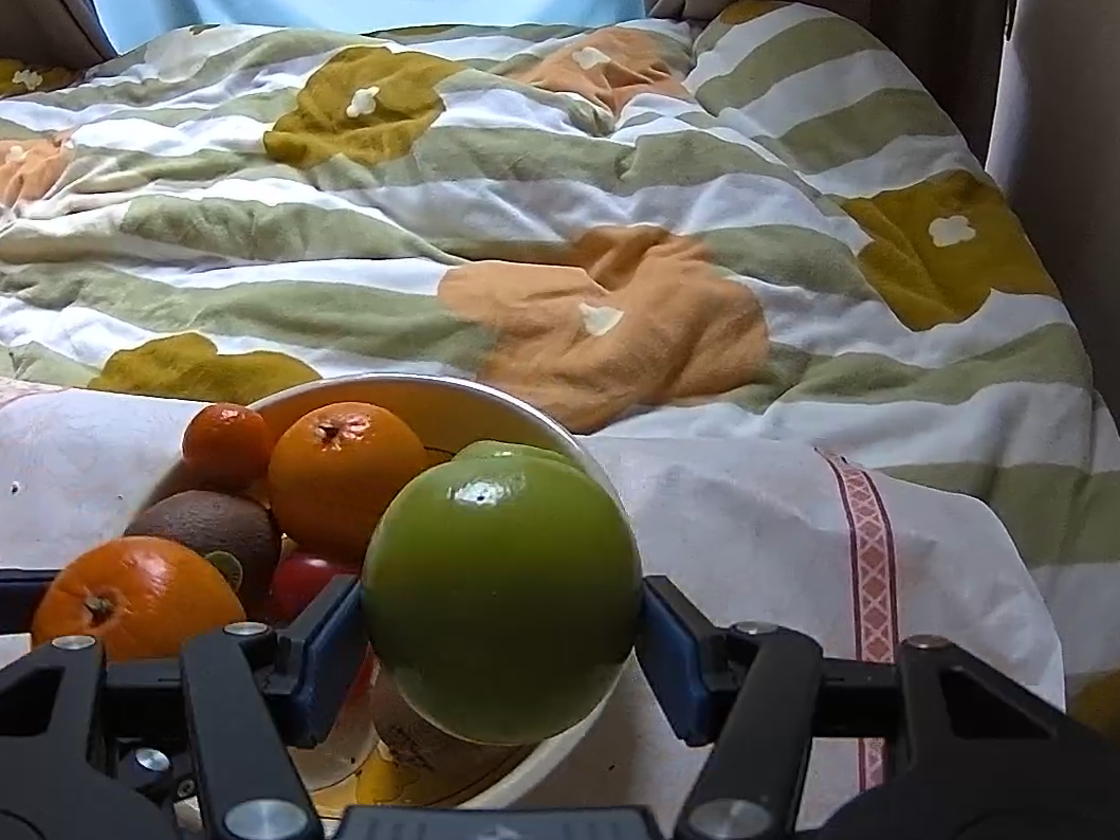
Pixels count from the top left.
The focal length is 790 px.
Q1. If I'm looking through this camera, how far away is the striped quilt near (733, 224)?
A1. Depth: 71 cm.

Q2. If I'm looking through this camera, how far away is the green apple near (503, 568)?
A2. Depth: 12 cm.

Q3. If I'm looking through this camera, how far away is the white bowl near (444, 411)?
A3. Depth: 33 cm.

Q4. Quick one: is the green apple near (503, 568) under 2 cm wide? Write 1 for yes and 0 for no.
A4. 0

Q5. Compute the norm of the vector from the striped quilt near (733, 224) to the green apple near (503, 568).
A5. Around 65 cm.

